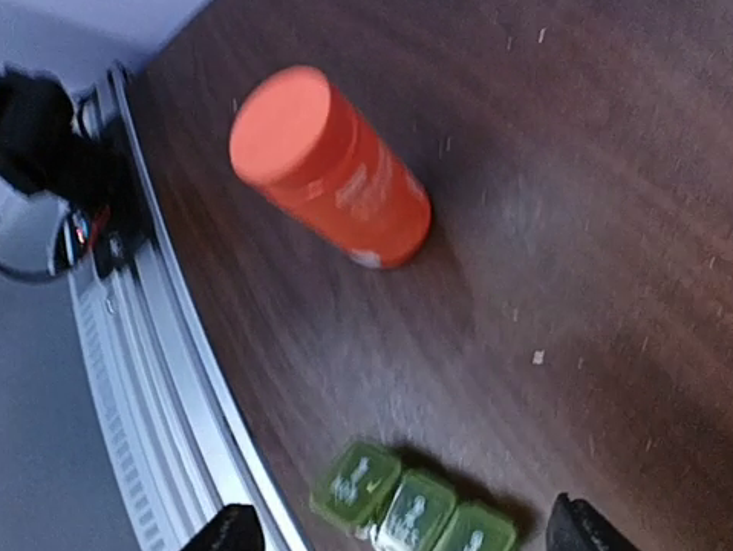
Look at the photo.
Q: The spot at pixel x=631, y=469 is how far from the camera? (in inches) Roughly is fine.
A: About 8 inches.
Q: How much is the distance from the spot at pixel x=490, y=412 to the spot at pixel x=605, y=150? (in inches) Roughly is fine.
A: About 6 inches.
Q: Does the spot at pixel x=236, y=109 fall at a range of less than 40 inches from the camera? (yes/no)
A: Yes.
